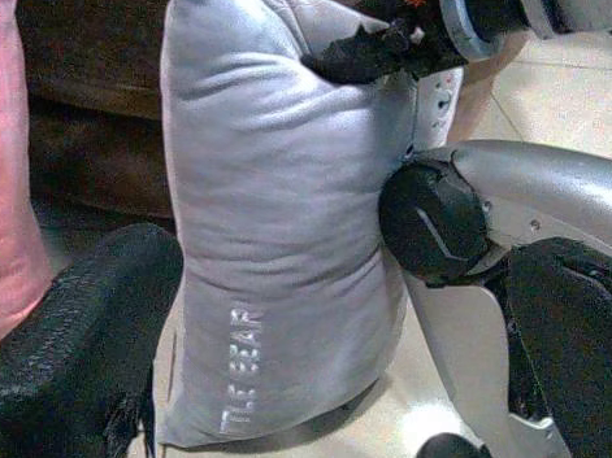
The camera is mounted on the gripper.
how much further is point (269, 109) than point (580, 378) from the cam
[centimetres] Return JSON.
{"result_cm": 26.7}
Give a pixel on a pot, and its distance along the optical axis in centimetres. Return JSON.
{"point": null, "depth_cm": null}
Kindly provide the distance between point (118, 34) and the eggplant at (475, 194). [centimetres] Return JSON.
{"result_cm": null}
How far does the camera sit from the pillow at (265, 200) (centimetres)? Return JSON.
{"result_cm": 37.6}
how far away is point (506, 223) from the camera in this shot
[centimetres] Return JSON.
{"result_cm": 34.1}
